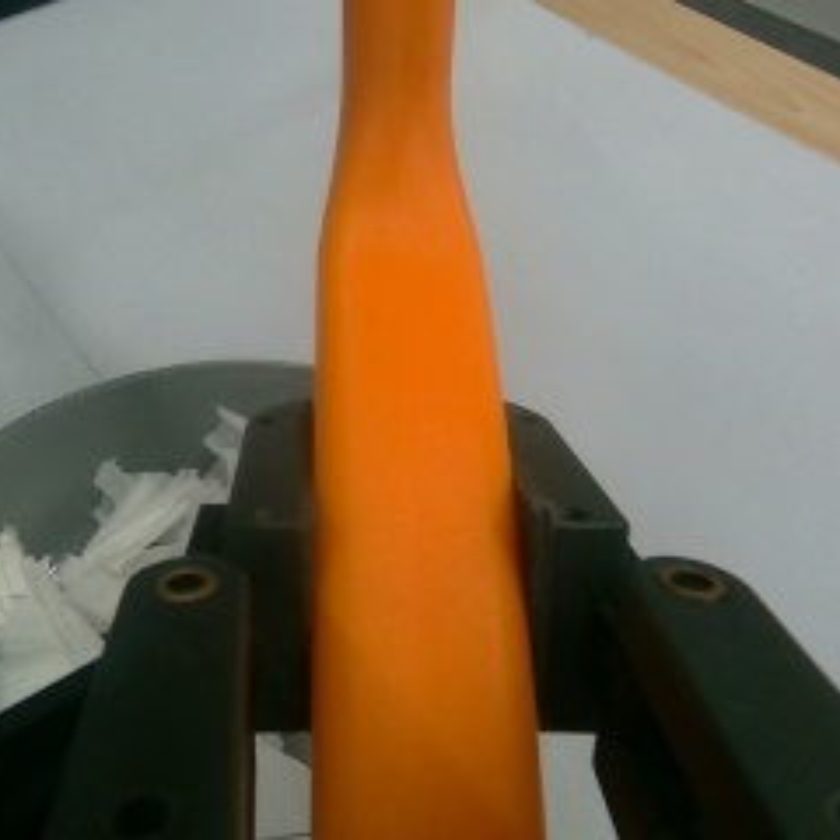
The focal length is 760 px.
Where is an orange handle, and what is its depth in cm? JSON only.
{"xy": [425, 708], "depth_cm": 7.4}
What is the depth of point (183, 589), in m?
0.074
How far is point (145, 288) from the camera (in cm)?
28.1
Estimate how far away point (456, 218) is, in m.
0.112
